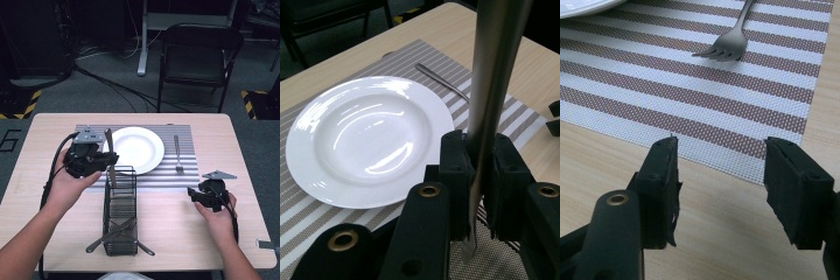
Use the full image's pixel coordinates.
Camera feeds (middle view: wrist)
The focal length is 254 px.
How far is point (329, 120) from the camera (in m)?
0.349
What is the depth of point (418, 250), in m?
0.051
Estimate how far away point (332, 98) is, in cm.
36.1
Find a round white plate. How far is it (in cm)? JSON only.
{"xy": [363, 137], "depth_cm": 35.4}
